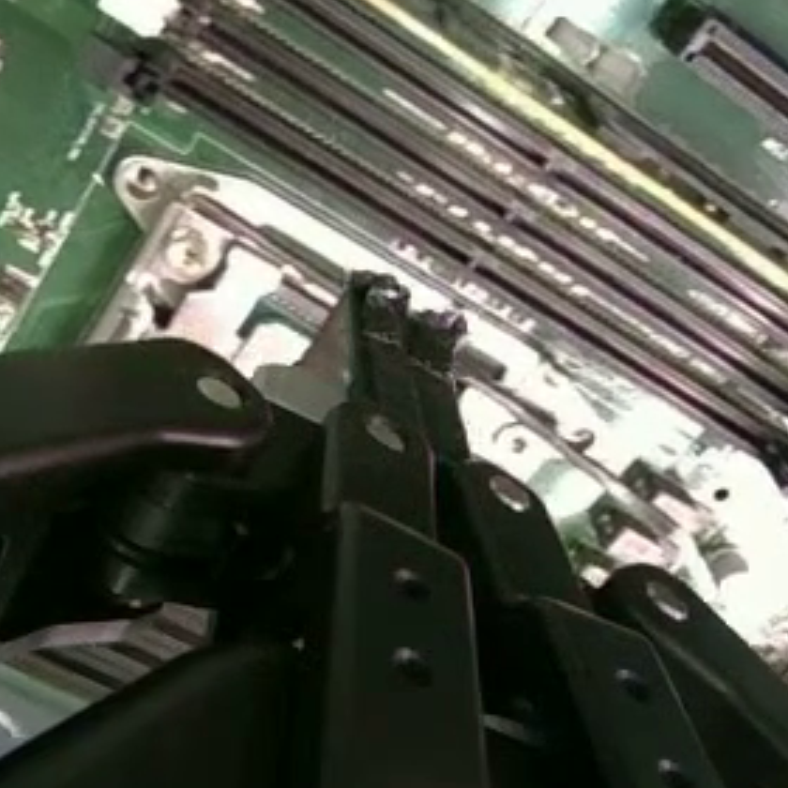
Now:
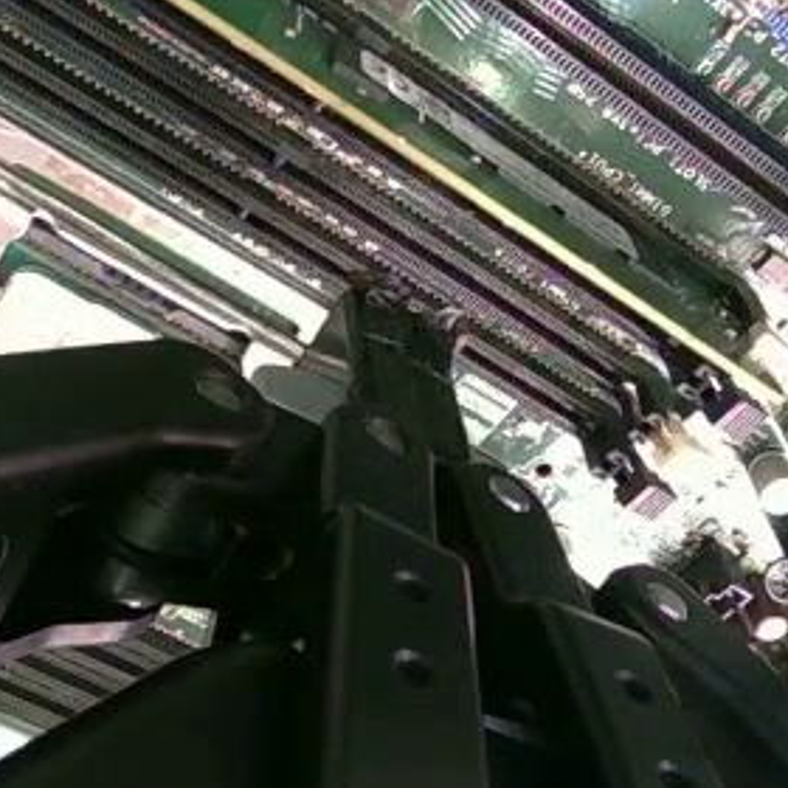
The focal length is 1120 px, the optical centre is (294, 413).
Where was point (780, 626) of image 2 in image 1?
out of view
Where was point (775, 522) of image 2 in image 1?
out of view
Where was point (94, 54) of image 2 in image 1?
[350, 125]
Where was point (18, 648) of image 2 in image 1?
on the gripper
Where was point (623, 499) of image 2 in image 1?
out of view
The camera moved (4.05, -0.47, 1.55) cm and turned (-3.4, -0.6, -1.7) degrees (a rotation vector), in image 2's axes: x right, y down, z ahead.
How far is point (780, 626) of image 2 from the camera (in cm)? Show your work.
In image 1: out of view, so can't triangulate
Estimated depth: about 20.7 cm
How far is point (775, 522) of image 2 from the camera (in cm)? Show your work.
In image 1: out of view, so can't triangulate
Estimated depth: about 20.7 cm
